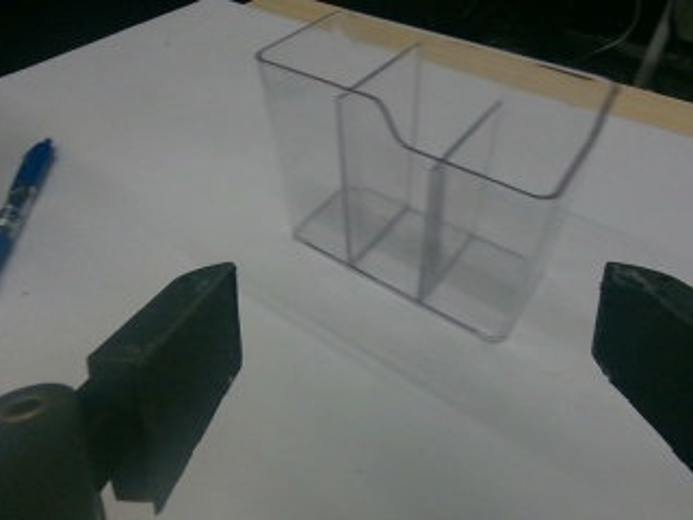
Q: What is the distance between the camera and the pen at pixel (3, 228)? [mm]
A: 269
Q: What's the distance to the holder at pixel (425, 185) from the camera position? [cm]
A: 17.4
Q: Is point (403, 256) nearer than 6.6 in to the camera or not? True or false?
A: false
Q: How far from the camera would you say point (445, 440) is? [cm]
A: 18.2
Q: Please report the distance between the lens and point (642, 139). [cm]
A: 30.7
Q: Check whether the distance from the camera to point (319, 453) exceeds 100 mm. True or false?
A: true
